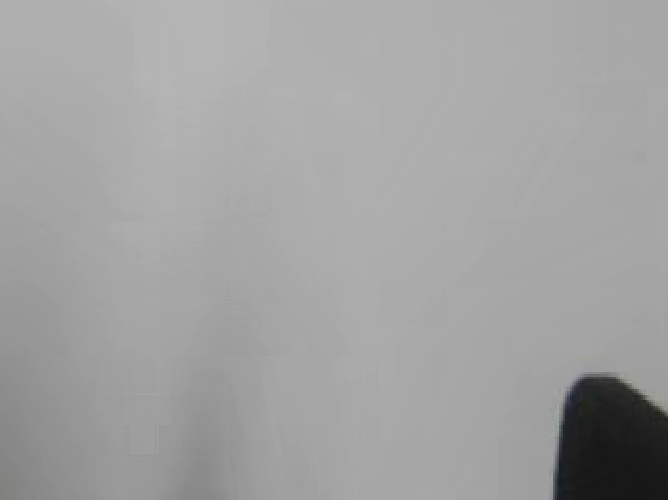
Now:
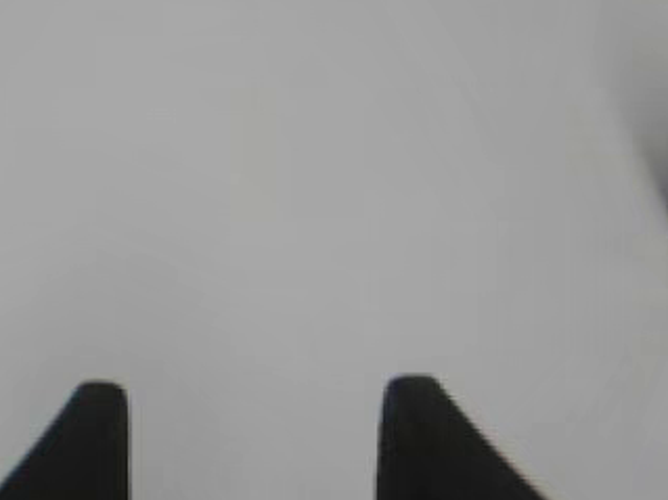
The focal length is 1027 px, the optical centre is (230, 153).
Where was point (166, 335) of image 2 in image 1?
out of view
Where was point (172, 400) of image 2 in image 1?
out of view
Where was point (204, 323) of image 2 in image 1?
out of view
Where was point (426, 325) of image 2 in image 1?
out of view
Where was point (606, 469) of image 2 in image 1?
out of view
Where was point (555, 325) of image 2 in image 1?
out of view
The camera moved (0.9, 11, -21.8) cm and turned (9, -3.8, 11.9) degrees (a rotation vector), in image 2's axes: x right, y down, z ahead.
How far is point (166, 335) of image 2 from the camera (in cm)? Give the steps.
Match in image 1: out of view, so can't triangulate
Depth by eye ≈ 44.4 cm
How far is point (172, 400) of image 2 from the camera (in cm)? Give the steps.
Match in image 1: out of view, so can't triangulate
Depth by eye ≈ 42.2 cm
